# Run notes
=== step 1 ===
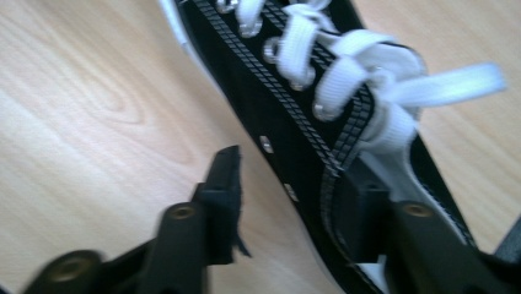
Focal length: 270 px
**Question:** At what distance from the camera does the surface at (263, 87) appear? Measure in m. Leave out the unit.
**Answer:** 0.114

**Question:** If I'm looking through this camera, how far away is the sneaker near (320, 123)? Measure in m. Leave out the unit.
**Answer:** 0.107

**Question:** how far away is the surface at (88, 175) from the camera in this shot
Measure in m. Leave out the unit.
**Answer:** 0.152

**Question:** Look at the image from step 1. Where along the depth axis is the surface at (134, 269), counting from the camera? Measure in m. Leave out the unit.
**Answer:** 0.063

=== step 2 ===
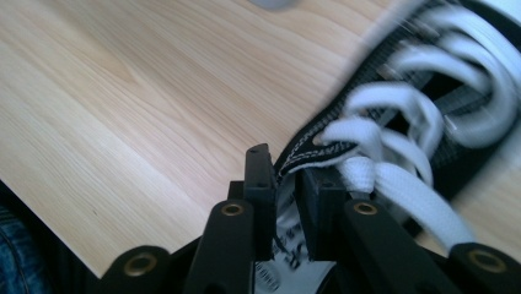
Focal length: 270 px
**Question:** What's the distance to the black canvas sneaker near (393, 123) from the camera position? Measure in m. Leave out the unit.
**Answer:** 0.095

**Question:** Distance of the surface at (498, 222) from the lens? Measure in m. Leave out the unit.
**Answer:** 0.147

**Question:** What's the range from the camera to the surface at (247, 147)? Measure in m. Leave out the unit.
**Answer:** 0.176

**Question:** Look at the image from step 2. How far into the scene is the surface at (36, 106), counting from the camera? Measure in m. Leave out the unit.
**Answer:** 0.209

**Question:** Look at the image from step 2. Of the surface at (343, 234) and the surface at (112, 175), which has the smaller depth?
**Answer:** surface at (343, 234)

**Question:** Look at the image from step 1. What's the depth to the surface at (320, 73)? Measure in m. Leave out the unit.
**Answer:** 0.107

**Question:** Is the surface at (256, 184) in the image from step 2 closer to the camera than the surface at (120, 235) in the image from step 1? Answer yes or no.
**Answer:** yes

